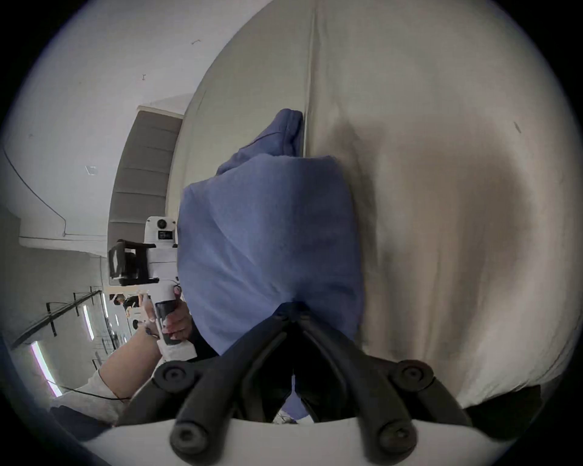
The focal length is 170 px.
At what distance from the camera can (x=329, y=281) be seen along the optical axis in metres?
0.107

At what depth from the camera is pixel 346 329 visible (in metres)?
0.101

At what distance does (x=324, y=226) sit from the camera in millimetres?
108

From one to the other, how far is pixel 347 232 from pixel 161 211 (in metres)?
1.035

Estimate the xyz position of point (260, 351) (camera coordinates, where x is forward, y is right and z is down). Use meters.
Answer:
(0.061, -0.013, 0.049)

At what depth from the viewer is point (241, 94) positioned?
0.189m

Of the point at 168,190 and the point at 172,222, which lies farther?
the point at 168,190

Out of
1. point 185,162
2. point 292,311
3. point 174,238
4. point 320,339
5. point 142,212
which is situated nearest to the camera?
point 320,339

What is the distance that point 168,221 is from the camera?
212mm

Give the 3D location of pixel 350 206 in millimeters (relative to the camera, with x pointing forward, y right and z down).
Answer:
(112, 40, -18)

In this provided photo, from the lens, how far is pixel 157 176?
780mm

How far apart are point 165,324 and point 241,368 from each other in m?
0.249

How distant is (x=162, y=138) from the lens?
796 mm

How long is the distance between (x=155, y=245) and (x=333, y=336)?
23.5 cm

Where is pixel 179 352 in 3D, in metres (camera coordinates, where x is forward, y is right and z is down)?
(0.205, -0.188, 0.200)

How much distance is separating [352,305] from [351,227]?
5.2 centimetres

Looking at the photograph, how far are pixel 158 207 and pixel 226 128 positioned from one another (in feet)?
2.853

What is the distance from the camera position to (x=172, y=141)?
0.846m

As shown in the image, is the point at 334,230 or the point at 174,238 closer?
the point at 334,230

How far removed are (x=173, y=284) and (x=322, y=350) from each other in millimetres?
242

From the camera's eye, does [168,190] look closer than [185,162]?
No

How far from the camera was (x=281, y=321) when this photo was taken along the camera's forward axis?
8.2cm

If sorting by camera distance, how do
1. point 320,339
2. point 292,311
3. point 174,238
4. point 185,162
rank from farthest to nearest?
1. point 185,162
2. point 174,238
3. point 292,311
4. point 320,339
